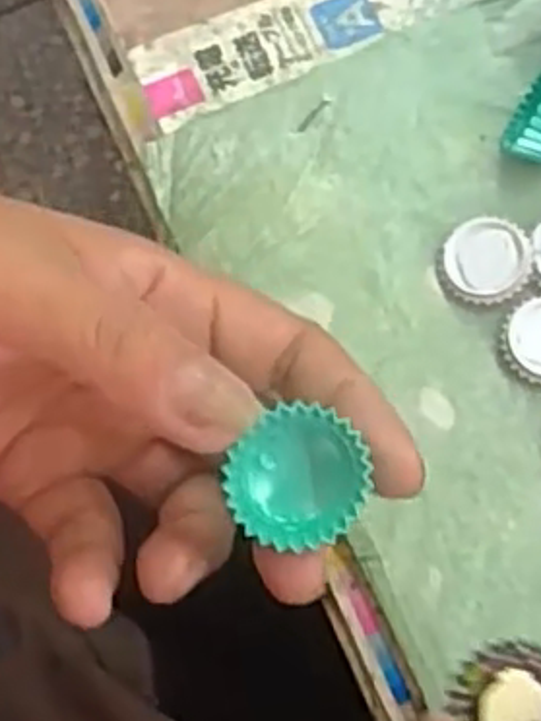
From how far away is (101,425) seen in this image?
11.34 inches

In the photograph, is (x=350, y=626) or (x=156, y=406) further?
(x=350, y=626)

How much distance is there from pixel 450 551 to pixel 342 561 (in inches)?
1.19

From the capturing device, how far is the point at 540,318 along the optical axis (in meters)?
0.314

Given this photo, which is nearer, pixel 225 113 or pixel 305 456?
pixel 305 456

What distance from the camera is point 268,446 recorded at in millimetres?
252

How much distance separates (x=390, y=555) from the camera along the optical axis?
297mm

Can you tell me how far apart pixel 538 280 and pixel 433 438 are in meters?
0.057

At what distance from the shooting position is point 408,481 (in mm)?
256

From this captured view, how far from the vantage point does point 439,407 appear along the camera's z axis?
313 millimetres

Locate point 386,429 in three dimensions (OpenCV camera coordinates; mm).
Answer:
(28, 16, 258)

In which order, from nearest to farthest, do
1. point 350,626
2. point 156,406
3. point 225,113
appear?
point 156,406 → point 350,626 → point 225,113

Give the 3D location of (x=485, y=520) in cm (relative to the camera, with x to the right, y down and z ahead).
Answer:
(6.0, 4.5, 30.0)

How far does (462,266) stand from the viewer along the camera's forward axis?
32.1 cm

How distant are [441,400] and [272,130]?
10.3cm

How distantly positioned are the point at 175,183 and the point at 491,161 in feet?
0.326

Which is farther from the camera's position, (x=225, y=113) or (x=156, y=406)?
(x=225, y=113)

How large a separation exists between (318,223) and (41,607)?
15.4 centimetres

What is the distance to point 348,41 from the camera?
1.179ft

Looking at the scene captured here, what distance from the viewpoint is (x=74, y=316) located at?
235mm

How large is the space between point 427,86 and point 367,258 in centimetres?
6.4

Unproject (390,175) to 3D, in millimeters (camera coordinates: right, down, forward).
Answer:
(38, -58, 339)

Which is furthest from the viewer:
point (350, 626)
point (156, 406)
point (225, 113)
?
point (225, 113)
